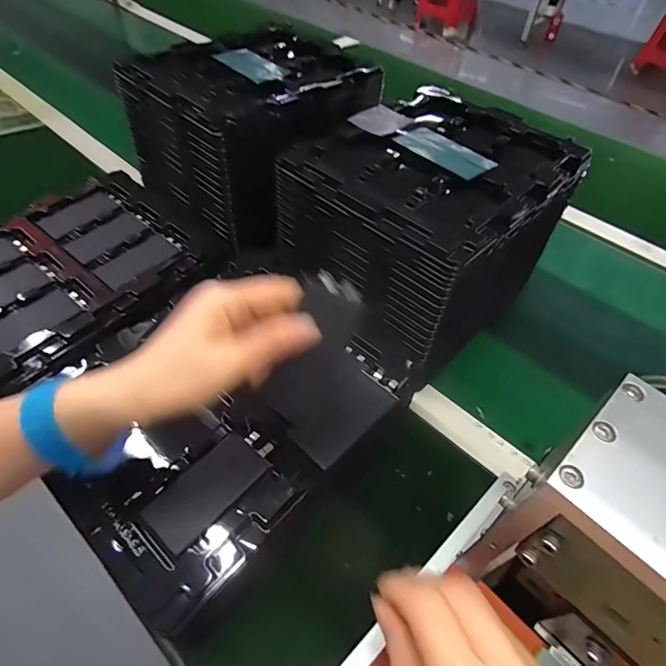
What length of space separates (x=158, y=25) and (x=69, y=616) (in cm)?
148.8

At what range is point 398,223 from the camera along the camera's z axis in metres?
0.378

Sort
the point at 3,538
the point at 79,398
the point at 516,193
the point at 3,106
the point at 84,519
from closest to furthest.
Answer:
1. the point at 79,398
2. the point at 84,519
3. the point at 516,193
4. the point at 3,538
5. the point at 3,106

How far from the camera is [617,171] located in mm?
821

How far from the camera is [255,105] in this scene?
0.488 metres

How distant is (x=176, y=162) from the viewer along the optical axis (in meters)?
0.535

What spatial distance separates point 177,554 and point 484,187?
1.303ft

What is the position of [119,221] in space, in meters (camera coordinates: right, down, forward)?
(-0.250, -0.130, 0.519)

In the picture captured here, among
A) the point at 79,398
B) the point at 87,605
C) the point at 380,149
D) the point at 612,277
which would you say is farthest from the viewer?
the point at 87,605

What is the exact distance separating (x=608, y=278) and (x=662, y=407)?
0.484 metres

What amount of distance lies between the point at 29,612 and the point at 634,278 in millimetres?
1024

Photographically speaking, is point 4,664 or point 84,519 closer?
point 84,519

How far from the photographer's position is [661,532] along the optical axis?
168 millimetres

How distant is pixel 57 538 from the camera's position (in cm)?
72.7

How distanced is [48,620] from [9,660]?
6.2 centimetres

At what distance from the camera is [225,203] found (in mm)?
518

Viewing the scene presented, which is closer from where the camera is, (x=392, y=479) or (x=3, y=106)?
(x=392, y=479)

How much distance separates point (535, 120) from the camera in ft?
3.117

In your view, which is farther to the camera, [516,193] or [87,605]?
[87,605]

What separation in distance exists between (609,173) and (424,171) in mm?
599

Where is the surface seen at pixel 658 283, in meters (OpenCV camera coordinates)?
(0.426, -0.064, 0.578)

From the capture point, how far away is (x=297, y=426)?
34.8cm

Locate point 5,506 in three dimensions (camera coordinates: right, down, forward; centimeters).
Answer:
(-49.7, 26.2, 67.1)
